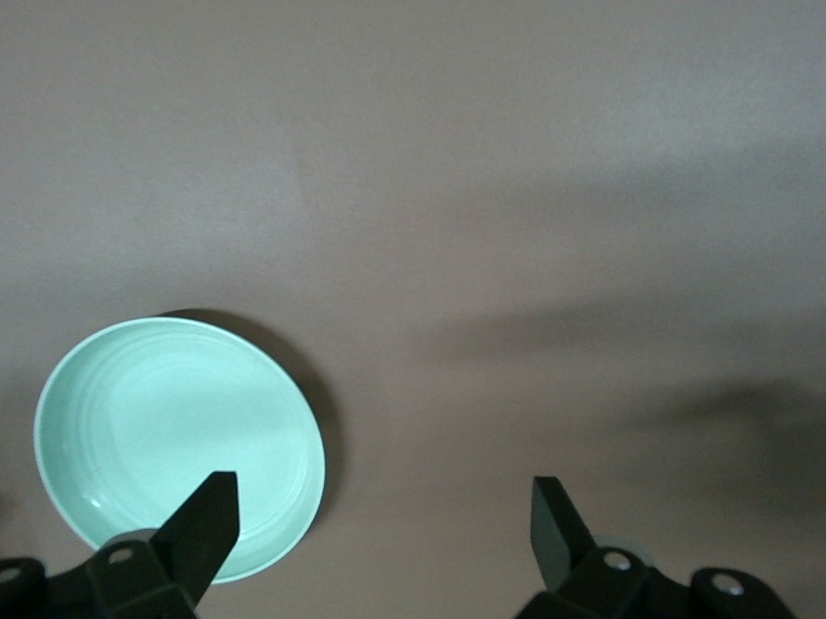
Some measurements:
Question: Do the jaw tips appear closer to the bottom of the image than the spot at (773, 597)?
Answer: No.

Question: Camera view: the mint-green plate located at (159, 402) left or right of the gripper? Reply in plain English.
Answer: The side of the gripper that the mint-green plate located at (159, 402) is on is the left.

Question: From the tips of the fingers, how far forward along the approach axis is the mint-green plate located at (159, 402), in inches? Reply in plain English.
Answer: The mint-green plate located at (159, 402) lies ahead of the gripper tips, along the gripper axis, by 7.3 in.

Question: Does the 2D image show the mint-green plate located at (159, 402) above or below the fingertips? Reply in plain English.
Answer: The mint-green plate located at (159, 402) appears above the fingertips in the 2D image.

